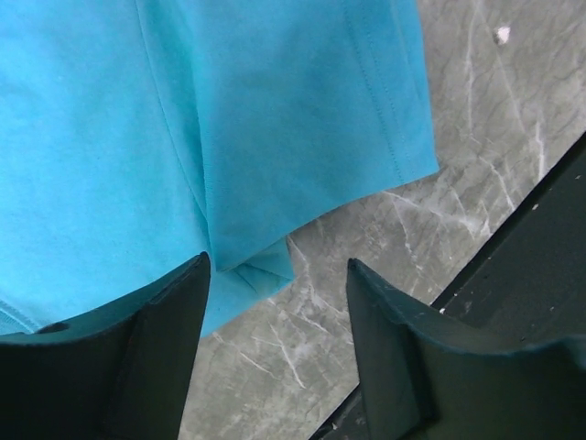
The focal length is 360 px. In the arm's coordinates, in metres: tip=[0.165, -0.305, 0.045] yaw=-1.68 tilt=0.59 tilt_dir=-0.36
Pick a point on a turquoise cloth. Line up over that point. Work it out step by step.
Turquoise cloth: at (174, 130)
Spot straight below the gripper: (273, 249)
Gap right in the image ~ -0.041 m
Gap up in the image ~ 0.052 m
Image right, in the arm's axes = (cos(yaw), sin(yaw)) = (cos(-1.68), sin(-1.68)) = (-0.109, -0.994)
Image up, in the arm's axes = (-sin(yaw), cos(yaw)) = (0.994, -0.109)
Move = gap right * image right + gap up * image up = -0.041 * (-0.109, -0.994) + 0.052 * (0.994, -0.109) = (0.056, 0.035) m
New position = tip + move = (0.165, -0.305) + (0.056, 0.035) = (0.221, -0.270) m
Length of the move = sqrt(0.056**2 + 0.035**2) = 0.066 m
Lined up already (within 0.02 m)? 0.066 >= 0.02, so no
